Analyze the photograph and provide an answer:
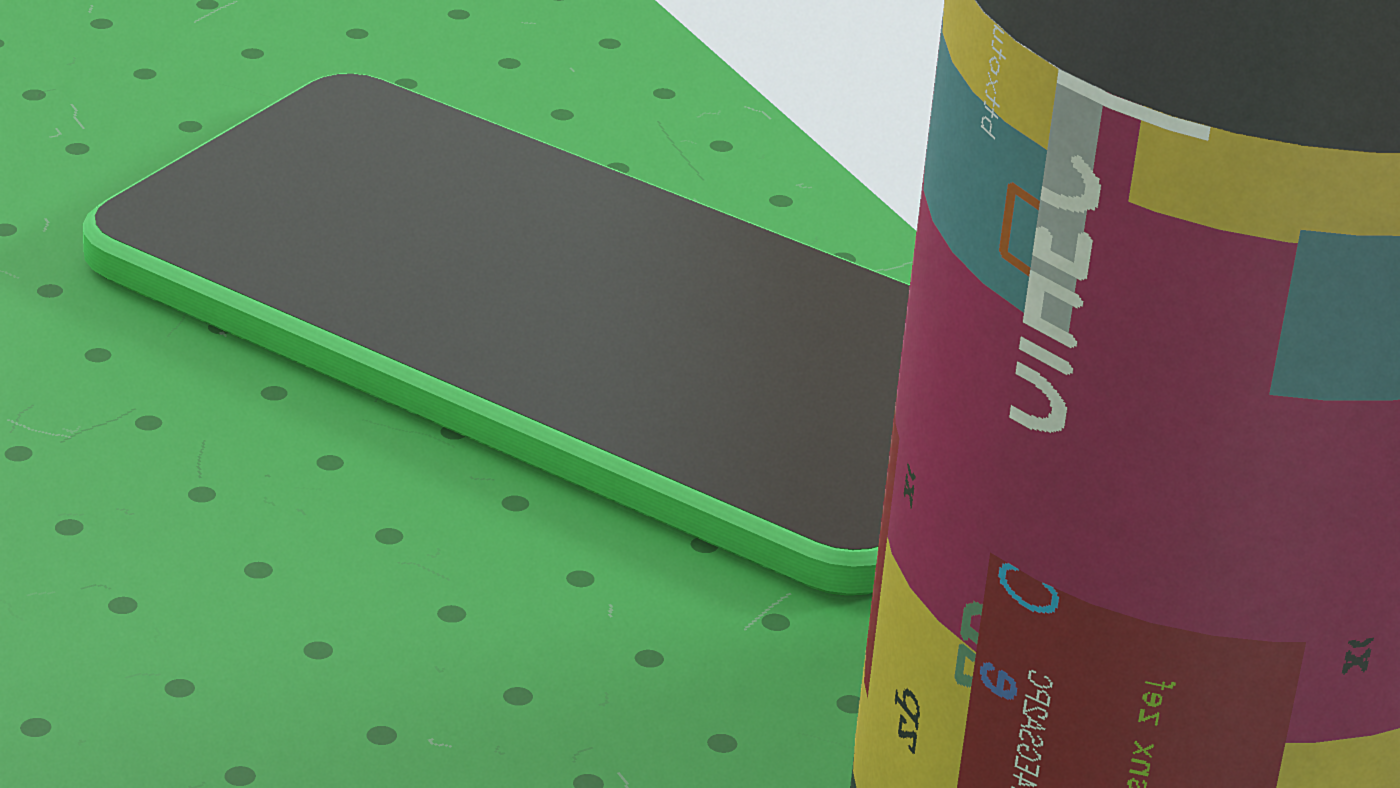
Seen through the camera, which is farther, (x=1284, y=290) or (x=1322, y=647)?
(x=1322, y=647)

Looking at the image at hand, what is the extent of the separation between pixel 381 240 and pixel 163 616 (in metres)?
0.099

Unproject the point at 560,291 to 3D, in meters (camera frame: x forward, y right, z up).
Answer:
(0.581, -0.023, 0.017)

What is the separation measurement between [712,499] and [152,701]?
91mm

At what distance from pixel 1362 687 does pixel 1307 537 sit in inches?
0.88

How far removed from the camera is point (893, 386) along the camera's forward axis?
1.850ft

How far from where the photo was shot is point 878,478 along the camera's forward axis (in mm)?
542

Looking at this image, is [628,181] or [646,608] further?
[628,181]

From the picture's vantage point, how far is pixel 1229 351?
0.356 m

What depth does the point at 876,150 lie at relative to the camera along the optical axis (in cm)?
64.6

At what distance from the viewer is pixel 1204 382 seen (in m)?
0.358

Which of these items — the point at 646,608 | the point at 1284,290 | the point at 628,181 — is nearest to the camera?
the point at 1284,290

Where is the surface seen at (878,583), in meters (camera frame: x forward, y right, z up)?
(0.415, 0.021, -0.022)

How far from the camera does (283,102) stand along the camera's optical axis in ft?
2.058

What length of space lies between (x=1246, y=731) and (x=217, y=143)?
0.284 meters

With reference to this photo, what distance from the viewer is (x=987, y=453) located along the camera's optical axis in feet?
1.245

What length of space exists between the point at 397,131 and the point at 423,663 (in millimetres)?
141

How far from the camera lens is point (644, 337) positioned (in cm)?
57.1

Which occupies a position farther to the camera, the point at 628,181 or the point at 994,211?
the point at 628,181

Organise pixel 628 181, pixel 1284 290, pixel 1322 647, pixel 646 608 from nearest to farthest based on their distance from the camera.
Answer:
1. pixel 1284 290
2. pixel 1322 647
3. pixel 646 608
4. pixel 628 181

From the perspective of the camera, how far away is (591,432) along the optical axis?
0.547 metres

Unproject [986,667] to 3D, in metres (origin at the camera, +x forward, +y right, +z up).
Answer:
(0.391, 0.032, -0.030)

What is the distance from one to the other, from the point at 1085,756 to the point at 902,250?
0.778 feet
